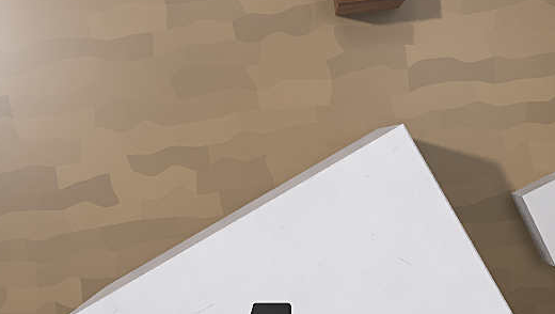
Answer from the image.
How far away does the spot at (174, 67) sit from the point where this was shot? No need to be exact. Roughly 0.40 meters from the viewpoint.
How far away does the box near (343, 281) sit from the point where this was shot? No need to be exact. Roughly 0.31 meters from the viewpoint.
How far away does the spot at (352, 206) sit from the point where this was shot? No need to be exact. Roughly 0.31 meters from the viewpoint.
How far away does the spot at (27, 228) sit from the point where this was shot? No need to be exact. Roughly 0.41 meters from the viewpoint.
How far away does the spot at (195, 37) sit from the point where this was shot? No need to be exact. Roughly 0.40 meters from the viewpoint.
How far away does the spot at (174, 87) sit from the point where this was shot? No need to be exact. Roughly 0.41 meters from the viewpoint.
